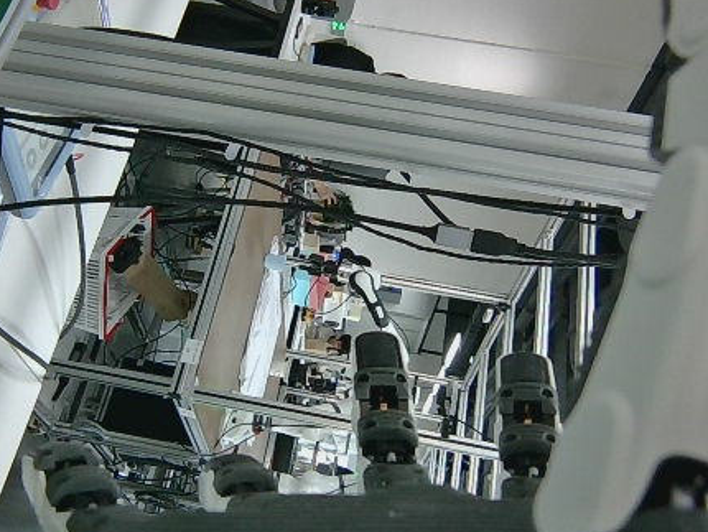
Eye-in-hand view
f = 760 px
(1) Can you see whether the spot at pixel (61, 315) or the spot at pixel (415, 162) is farther from the camera?
A: the spot at pixel (415, 162)
B: the spot at pixel (61, 315)
Solution: B
(2) How far is the spot at pixel (60, 453) from me, looking through this camera?
A: 51 millimeters
B: 184 millimeters
C: 97 millimeters
Solution: B
(3) Is the camera more than 52 millimeters away from the spot at pixel (656, 483)?
A: Yes
B: No
Solution: A
(4) Distance of the spot at pixel (27, 401) from the lens?
A: 1006 millimeters
B: 1845 millimeters
Solution: A
(5) Tell which is farther away: the spot at pixel (524, 458) or the spot at pixel (470, 114).
A: the spot at pixel (470, 114)
B: the spot at pixel (524, 458)
Solution: A
